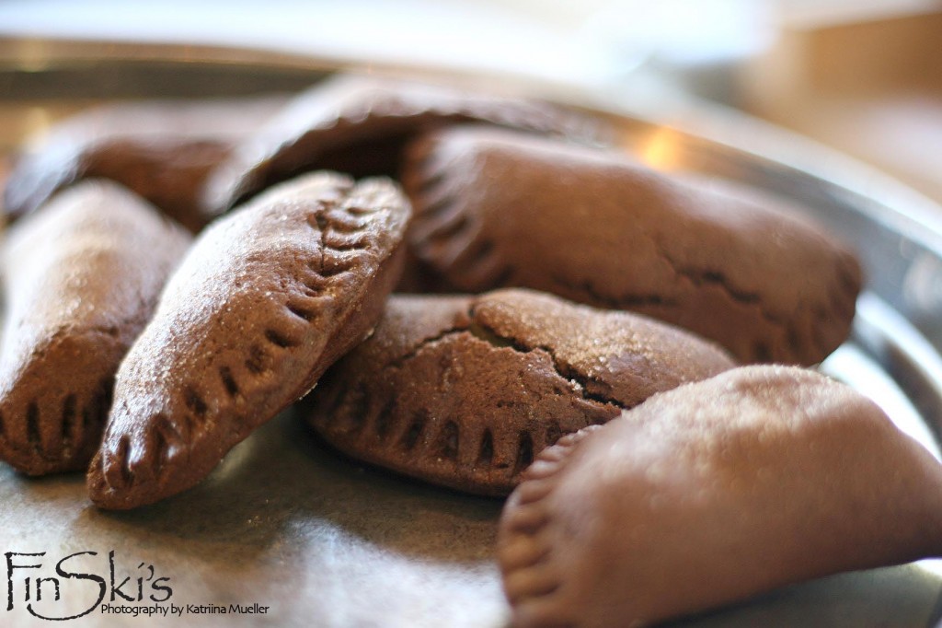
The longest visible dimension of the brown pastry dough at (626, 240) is 0.095 m.
